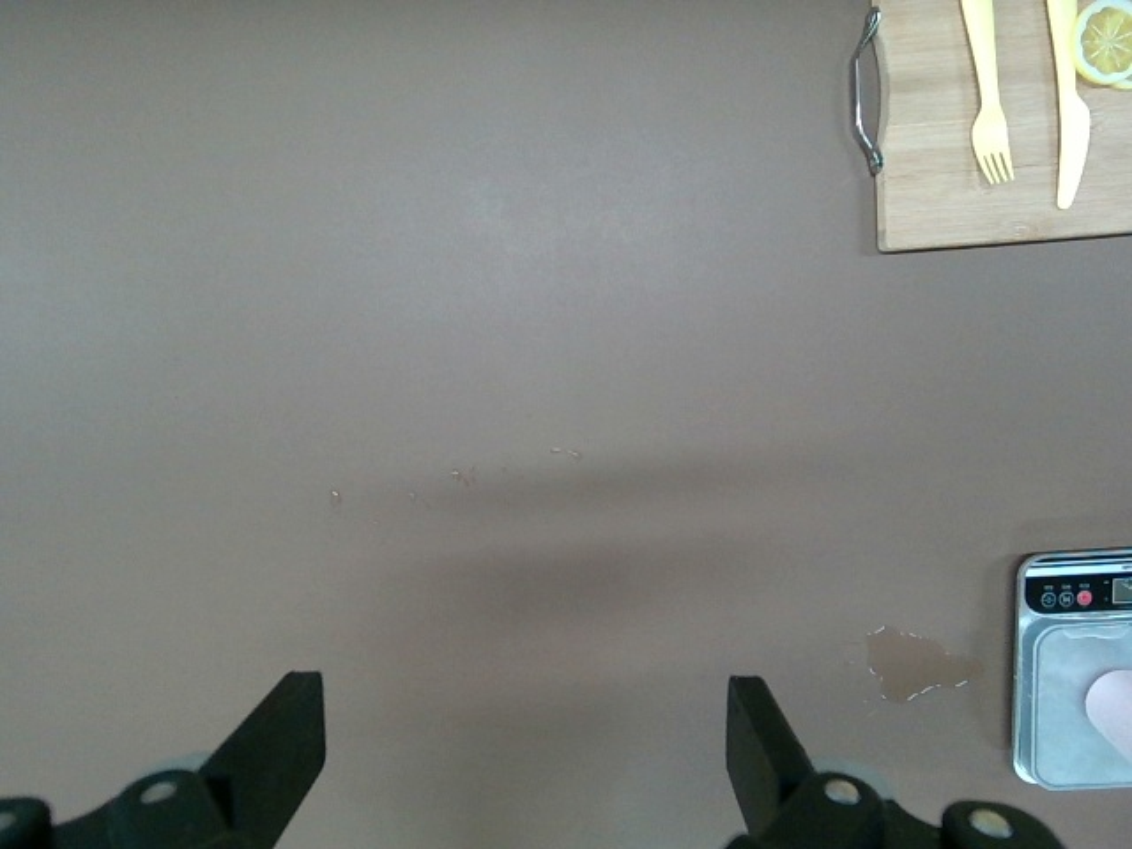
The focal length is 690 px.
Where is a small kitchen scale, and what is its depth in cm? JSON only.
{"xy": [1074, 593], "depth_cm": 55.6}
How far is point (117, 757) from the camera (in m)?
0.610
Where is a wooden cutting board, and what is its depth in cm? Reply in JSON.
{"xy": [938, 202], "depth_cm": 52.9}
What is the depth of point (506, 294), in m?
0.547
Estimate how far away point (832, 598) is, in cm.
58.3
